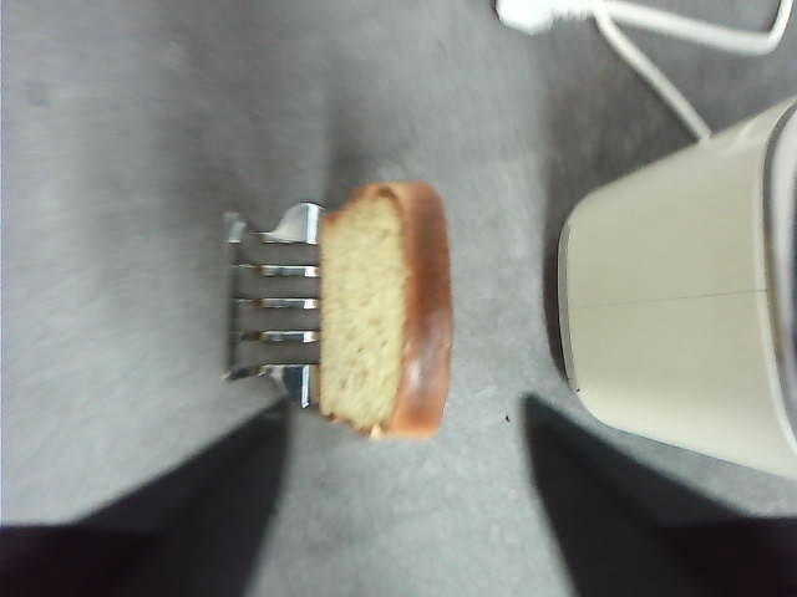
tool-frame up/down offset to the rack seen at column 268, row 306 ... Down 4.7 cm.
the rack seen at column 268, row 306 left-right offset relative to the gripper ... Left 8.1 cm.
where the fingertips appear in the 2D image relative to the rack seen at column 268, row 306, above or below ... Below.
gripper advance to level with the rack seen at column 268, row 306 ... 19.0 cm.
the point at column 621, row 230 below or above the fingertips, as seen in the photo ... Above.
